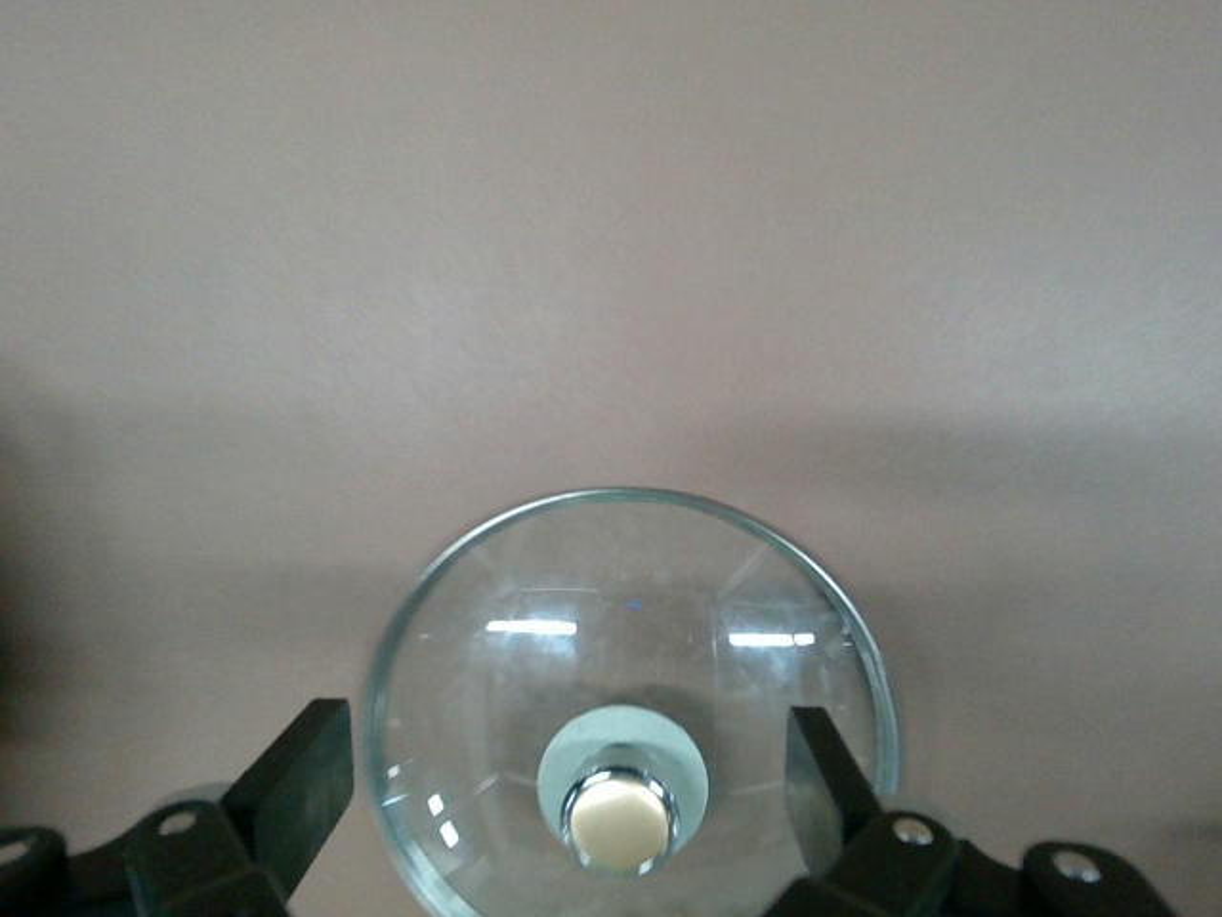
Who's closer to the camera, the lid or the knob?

The knob.

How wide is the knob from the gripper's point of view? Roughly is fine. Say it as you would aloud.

Four centimetres.

